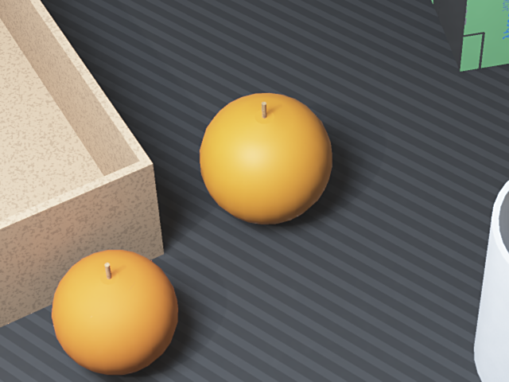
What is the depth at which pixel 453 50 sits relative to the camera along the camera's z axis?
0.933 meters

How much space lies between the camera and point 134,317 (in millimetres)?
754

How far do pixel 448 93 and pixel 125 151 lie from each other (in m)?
0.216

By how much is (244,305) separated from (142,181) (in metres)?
0.088

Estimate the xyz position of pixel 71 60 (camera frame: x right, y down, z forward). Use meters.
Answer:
(-0.099, -0.071, 0.837)

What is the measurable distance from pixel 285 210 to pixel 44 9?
0.180m

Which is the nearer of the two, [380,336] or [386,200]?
[380,336]

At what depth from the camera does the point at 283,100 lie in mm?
829

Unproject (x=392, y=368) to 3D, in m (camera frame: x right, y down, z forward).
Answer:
(0.071, 0.091, 0.791)

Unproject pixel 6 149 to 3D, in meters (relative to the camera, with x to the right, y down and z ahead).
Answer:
(-0.144, -0.024, 0.894)

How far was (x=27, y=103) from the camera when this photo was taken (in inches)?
36.12

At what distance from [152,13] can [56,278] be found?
0.744ft

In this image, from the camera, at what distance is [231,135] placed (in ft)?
2.673

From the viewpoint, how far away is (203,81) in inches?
36.56

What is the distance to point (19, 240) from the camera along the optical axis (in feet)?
2.544

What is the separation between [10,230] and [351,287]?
18.6 cm

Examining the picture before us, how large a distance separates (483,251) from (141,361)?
20.1cm

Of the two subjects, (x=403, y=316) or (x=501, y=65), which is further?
(x=501, y=65)

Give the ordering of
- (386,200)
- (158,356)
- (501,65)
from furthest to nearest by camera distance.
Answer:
(501,65) > (386,200) > (158,356)

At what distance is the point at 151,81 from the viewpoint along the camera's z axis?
930mm

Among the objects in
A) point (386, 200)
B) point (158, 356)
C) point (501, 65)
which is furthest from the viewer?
point (501, 65)

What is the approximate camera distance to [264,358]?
79.8 cm

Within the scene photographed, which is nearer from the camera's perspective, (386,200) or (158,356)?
(158,356)
